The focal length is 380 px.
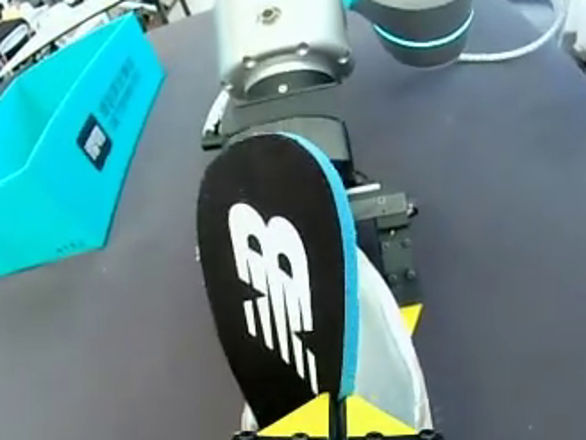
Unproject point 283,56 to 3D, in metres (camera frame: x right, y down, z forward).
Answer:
(-0.008, -0.102, 0.220)

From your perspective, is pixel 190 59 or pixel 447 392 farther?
pixel 190 59

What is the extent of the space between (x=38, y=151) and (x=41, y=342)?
0.683 ft

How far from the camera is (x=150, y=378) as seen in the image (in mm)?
291

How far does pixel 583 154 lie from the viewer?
31.4cm

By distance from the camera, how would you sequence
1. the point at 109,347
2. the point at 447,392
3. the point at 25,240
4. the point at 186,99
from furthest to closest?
the point at 186,99 → the point at 25,240 → the point at 109,347 → the point at 447,392

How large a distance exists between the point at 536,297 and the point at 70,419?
1.423 feet

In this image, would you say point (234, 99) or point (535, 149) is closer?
point (234, 99)

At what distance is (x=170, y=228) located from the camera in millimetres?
388

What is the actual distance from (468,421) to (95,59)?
21.68 inches

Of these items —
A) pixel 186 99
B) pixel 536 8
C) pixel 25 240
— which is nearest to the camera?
pixel 25 240

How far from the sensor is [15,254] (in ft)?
1.30

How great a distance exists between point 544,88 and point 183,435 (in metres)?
0.55

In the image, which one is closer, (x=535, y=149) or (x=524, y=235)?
(x=524, y=235)

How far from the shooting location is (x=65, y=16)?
1797mm

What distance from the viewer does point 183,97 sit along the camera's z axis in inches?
21.57

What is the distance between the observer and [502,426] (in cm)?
20.1

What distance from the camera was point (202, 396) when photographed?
0.890 ft

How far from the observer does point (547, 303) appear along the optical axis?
24.2 centimetres

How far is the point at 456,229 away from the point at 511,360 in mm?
122

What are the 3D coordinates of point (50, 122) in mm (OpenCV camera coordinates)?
(-258, -106, 331)

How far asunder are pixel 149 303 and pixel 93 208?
14.1cm

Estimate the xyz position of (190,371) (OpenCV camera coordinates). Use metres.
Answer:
(-0.088, 0.122, 0.287)
